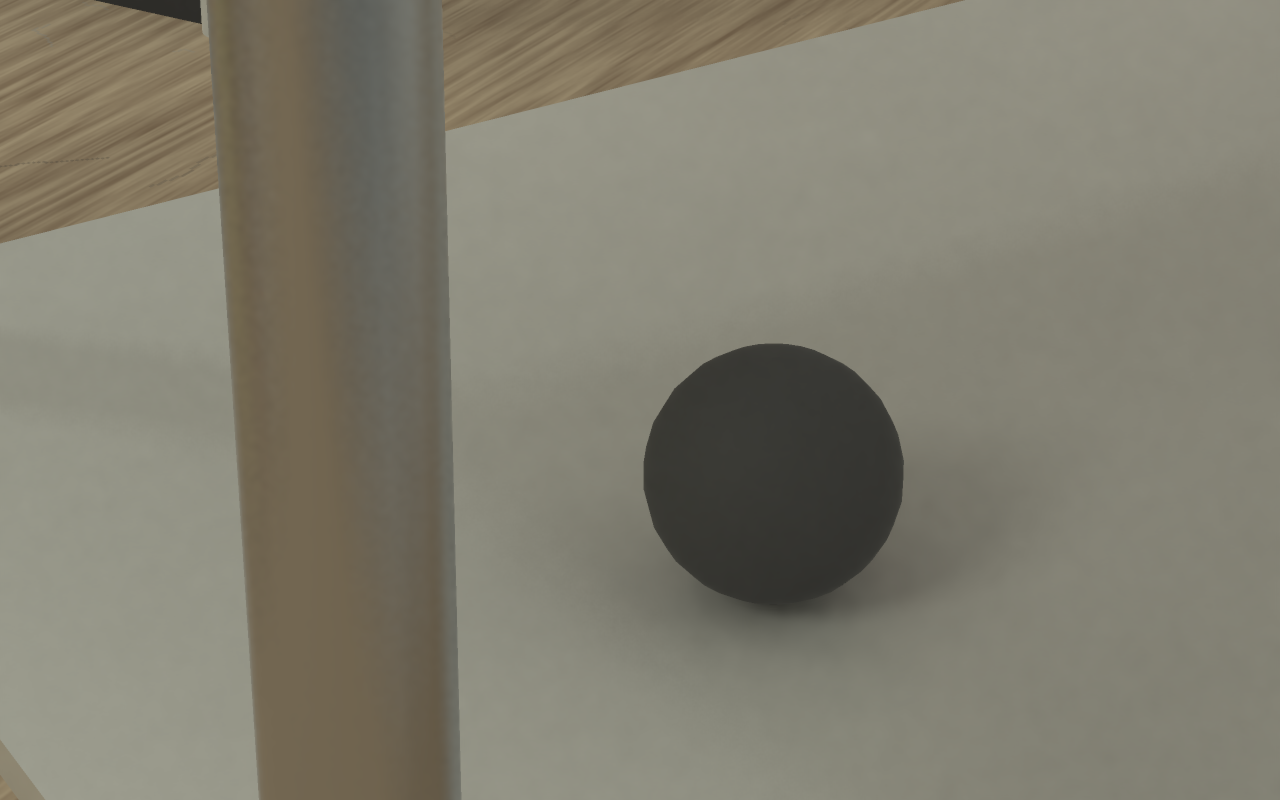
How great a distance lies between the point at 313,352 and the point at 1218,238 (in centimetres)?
33.0

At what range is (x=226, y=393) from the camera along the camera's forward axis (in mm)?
531

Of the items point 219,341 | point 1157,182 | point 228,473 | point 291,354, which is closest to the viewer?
point 291,354

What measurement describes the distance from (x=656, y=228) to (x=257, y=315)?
0.302 metres

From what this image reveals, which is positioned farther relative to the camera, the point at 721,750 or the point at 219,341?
the point at 219,341

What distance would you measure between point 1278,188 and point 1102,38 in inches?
3.02

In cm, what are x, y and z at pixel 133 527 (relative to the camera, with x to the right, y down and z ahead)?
(-8.1, 2.0, 49.4)

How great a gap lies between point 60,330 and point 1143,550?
196 mm

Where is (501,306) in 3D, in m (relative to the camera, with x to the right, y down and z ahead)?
(-0.025, -0.017, 0.559)

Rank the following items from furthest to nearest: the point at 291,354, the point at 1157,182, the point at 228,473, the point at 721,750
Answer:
the point at 1157,182
the point at 228,473
the point at 721,750
the point at 291,354

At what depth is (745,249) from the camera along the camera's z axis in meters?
0.579

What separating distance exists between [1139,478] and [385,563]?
235mm

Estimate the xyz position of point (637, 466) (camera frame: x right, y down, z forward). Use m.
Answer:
(0.000, 0.011, 0.511)

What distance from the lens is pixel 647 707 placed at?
0.453 meters

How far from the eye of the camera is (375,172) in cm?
28.0

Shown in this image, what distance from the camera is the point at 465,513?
1.634 feet

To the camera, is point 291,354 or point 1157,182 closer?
point 291,354

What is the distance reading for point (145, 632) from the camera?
0.468 metres

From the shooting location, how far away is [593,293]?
0.563 metres

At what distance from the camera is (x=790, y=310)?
1.833ft

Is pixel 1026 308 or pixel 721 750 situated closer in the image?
pixel 721 750

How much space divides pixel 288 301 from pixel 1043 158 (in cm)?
35.0

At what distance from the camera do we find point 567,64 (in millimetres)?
670
